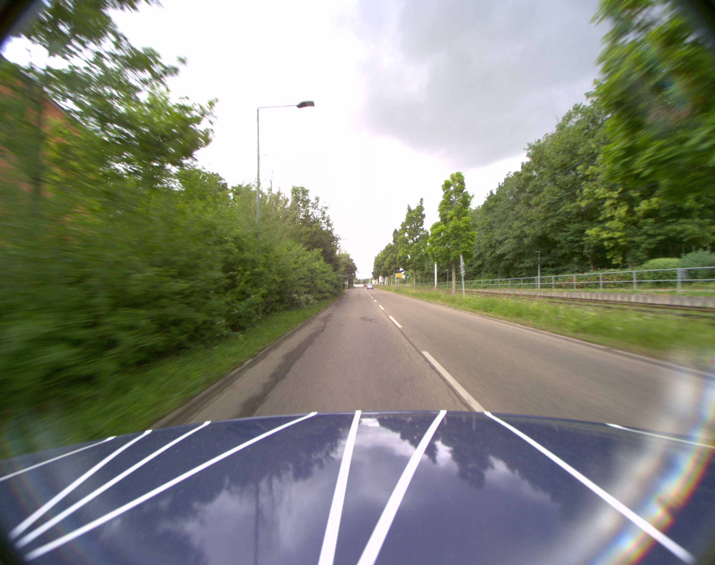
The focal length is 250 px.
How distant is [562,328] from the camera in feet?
22.5

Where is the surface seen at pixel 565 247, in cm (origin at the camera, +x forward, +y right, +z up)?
(2598, 2136, 390)

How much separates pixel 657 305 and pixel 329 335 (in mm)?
17399

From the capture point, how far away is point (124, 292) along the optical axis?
3327 millimetres

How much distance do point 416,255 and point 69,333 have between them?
27.9 meters

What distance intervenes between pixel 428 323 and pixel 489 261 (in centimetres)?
3507

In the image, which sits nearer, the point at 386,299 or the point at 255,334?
the point at 255,334

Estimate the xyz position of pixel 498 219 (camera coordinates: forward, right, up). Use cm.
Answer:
(3198, 1782, 840)

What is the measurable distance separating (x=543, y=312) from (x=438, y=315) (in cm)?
441

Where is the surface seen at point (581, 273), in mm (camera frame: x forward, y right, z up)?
(23775, 21067, 1105)

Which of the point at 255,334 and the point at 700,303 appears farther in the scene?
the point at 700,303

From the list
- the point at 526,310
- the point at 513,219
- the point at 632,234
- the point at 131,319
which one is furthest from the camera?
the point at 513,219

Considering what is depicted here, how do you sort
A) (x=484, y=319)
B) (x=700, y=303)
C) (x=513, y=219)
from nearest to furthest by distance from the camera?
(x=484, y=319) → (x=700, y=303) → (x=513, y=219)

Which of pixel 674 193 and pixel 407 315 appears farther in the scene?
pixel 407 315

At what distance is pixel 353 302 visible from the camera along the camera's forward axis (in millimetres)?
22306

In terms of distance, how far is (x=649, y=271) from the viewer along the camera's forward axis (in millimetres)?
16280

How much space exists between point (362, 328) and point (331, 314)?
16.0 feet

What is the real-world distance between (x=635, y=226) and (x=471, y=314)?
62.3ft

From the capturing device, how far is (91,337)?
2938mm

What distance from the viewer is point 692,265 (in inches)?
584

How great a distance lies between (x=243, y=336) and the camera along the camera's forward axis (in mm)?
7015

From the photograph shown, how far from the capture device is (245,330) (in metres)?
7.84

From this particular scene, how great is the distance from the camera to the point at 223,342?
5.53m
